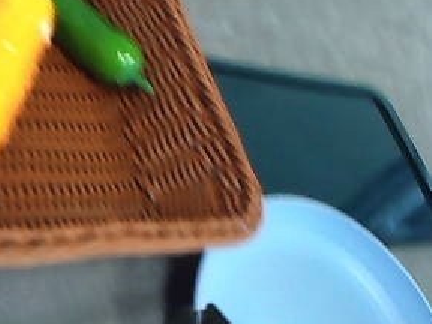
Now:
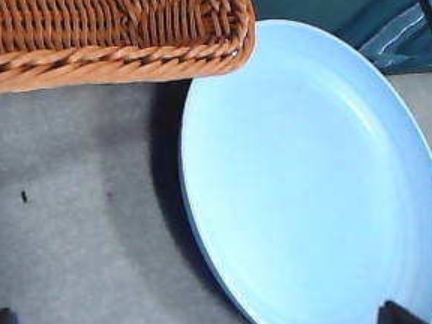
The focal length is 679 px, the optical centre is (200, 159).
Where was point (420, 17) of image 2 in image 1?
[420, 194]
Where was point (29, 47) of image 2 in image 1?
[58, 223]
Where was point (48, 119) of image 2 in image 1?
[71, 289]
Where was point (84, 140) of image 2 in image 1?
[104, 308]
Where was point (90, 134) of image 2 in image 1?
[110, 302]
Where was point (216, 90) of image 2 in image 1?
[228, 263]
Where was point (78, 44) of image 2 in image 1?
[103, 219]
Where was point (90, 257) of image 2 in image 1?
out of view
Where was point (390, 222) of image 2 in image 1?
out of view
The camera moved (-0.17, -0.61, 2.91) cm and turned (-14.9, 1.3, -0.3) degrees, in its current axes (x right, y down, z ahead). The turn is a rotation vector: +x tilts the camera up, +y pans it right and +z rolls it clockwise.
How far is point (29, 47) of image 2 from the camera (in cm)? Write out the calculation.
Match in image 1: (58, 223)
Lens distortion: small
With the camera's turn undone = (58, 223) rotated by (14.9, -1.3, 0.3) degrees = (40, 44)
Disparity in x = 40 - 29 = 11 px
Pixels from centre = 40 - 200 = -160 px
Depth = (focal length × move right - pixels from centre × move ahead) / disparity = (679 × (-0.17) - (-160) × 2.91) / 11 = (-115.43 - (-465.6)) / 11 = 350.17 / 11 = 31.8 cm
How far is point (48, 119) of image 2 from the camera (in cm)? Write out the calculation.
Match in image 1: (71, 289)
Lens distortion: small
With the camera's turn undone = (71, 289) rotated by (14.9, -1.3, 0.3) degrees = (57, 110)
Disparity in x = 57 - 48 = 9 px, too small to triangulate
Depth ≈ 32.2 cm
